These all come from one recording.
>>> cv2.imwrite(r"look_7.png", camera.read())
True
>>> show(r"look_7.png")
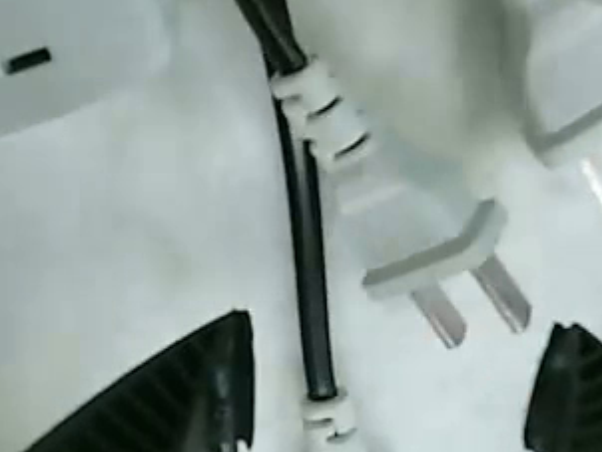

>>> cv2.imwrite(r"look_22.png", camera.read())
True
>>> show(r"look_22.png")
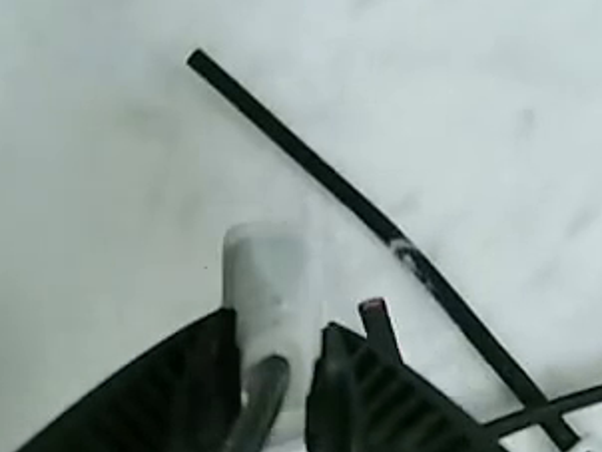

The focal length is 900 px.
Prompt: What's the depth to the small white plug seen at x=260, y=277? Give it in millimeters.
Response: The small white plug seen at x=260, y=277 is at a depth of 136 mm.

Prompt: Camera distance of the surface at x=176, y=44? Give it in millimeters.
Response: The surface at x=176, y=44 sits 242 mm from the camera.

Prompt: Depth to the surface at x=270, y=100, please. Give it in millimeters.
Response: By my estimate, the surface at x=270, y=100 is 238 mm from the camera.

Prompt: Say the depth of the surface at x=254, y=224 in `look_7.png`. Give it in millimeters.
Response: The surface at x=254, y=224 in `look_7.png` has a depth from the camera of 159 mm.

